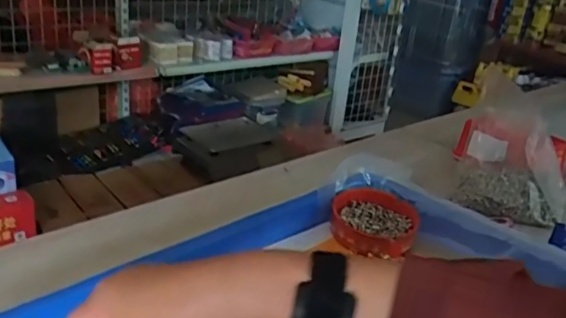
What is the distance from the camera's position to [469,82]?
252.4cm

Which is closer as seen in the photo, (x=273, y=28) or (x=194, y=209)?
(x=194, y=209)

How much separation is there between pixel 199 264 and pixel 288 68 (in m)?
1.726

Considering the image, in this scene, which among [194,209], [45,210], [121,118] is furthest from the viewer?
[121,118]

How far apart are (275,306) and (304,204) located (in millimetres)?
303

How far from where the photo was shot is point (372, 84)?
226.1 centimetres

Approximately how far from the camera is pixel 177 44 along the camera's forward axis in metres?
1.704

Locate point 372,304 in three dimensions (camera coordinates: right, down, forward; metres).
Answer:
(0.050, 0.081, 0.310)

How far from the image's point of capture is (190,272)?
1.078 ft

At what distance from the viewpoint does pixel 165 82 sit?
1.934 m

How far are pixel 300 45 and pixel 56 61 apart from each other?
0.805 metres

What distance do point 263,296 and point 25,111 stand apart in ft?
5.141

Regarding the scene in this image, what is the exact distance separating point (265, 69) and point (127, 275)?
1.715m

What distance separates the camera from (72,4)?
1.609 metres

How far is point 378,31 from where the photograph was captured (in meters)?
2.047

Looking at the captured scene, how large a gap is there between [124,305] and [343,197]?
362mm

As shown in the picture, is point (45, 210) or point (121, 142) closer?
point (45, 210)

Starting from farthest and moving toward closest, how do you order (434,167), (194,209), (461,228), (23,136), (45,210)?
(23,136)
(45,210)
(434,167)
(194,209)
(461,228)

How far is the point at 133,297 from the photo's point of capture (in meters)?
0.323

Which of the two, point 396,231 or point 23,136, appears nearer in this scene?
point 396,231

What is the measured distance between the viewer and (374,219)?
63.6 cm

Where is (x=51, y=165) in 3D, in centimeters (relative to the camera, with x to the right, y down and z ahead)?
(-68.8, 1.9, 165.7)

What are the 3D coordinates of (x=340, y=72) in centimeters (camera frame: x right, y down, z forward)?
(22.1, -33.0, 213.5)
